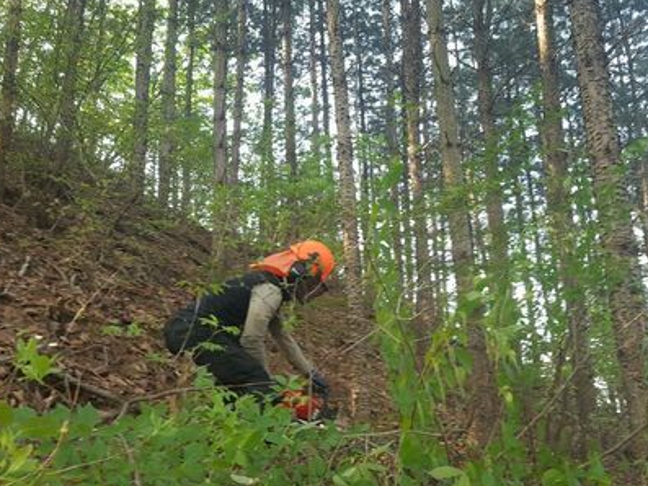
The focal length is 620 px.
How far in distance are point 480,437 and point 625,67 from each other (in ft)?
60.9

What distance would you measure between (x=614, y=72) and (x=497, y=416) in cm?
1657

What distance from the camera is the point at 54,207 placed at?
681 cm

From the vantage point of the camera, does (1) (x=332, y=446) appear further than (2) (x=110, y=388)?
No

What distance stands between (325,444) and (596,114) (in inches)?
159

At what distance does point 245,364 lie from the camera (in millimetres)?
3606

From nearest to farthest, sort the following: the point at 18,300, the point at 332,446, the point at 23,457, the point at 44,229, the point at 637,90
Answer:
1. the point at 23,457
2. the point at 332,446
3. the point at 18,300
4. the point at 44,229
5. the point at 637,90

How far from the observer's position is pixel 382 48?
915 inches

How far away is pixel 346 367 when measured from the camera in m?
6.96

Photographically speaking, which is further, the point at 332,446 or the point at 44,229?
the point at 44,229

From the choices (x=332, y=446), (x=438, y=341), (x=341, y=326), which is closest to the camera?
(x=438, y=341)

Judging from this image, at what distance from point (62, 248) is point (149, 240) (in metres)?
2.69

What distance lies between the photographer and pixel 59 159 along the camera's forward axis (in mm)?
6618

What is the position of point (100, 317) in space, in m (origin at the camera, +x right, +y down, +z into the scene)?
(-1.86, 0.62, 5.45)

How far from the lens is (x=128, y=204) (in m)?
6.71

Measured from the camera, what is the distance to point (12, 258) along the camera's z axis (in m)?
5.80

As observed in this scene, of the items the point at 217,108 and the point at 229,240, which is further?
the point at 217,108

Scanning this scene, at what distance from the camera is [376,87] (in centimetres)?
2496

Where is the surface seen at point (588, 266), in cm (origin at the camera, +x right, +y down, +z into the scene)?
(105, 9, 235)

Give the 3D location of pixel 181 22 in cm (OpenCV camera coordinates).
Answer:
(-299, -472, 1356)

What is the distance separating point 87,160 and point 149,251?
203 centimetres

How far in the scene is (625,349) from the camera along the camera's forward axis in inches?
127

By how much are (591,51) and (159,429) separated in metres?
4.80
